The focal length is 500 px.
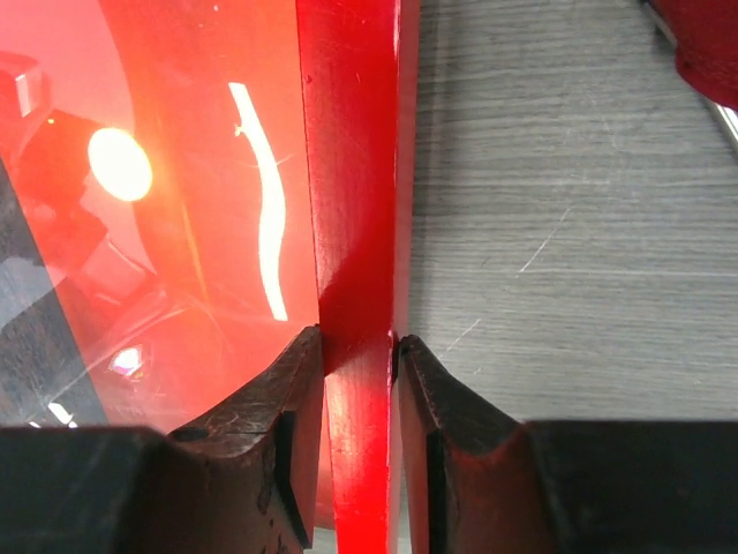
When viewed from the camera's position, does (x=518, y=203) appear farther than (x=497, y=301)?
No

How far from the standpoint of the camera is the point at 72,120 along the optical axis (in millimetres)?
171

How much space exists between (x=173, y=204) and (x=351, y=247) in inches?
3.62

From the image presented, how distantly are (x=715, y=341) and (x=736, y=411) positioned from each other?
0.037m

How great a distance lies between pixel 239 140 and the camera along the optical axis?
0.532 feet

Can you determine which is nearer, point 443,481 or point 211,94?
point 443,481

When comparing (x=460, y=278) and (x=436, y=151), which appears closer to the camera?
(x=436, y=151)

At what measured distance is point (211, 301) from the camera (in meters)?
0.201

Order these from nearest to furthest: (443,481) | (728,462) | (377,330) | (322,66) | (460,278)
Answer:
(728,462)
(443,481)
(322,66)
(377,330)
(460,278)

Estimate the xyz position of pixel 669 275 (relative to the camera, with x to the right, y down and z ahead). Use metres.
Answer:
(0.102, -0.001, 0.167)

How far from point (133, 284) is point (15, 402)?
0.133 m

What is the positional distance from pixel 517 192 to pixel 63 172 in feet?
0.534

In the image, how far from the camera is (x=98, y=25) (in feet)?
0.500

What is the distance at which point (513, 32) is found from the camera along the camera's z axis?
0.140 m

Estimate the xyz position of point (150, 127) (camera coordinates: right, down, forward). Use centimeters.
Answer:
(-7.3, -5.0, 16.6)

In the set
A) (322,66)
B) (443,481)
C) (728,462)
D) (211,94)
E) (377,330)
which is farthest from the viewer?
(211,94)

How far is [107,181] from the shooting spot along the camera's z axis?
18.2cm

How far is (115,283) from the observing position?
0.684ft

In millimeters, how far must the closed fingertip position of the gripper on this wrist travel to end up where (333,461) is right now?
40

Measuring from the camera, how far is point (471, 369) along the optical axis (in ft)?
0.669

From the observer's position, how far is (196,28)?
0.480ft

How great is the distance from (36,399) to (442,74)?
10.39 inches

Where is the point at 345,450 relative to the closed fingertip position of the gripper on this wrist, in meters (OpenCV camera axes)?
(-0.005, 0.033, 0.003)

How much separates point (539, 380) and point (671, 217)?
0.260 feet

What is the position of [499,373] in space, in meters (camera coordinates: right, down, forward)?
(0.053, 0.039, 0.202)

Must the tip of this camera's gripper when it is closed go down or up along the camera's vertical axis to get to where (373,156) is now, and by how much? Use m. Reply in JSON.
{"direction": "up", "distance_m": 0.046}

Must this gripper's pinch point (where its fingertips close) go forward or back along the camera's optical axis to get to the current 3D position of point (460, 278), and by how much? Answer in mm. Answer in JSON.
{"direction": "forward", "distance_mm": 34}
